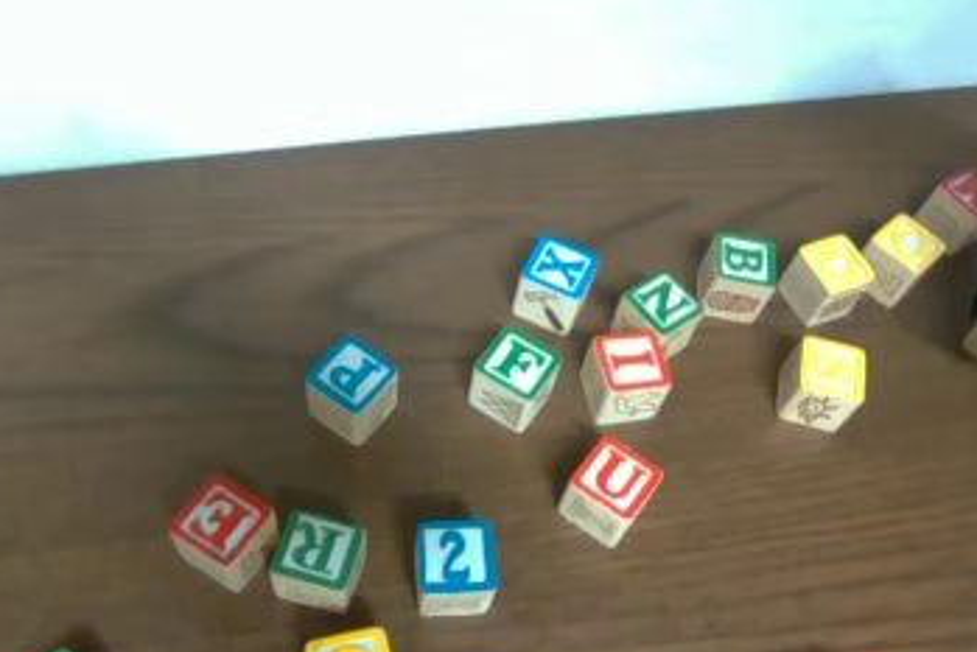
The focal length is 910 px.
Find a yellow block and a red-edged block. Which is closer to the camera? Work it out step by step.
Yellow block: pixel (832, 362), depth ~ 41.6 cm
Red-edged block: pixel (222, 530), depth ~ 35.0 cm
Depths: 35.0 < 41.6
Closer: red-edged block
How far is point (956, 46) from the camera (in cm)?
54.0
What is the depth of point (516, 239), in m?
0.47
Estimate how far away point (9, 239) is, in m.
0.44
